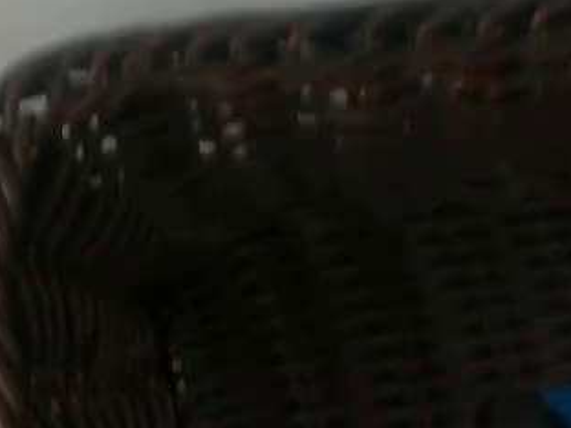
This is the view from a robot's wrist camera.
farther target (point x=57, y=401, point x=487, y=322) = point x=487, y=322
point x=529, y=37 distance to camera = 8.1 inches
point x=418, y=253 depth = 10.0 inches
point x=258, y=171 z-depth = 9.3 inches
point x=57, y=401–point x=529, y=37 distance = 4.3 inches
range to point x=172, y=68 = 8.1 inches
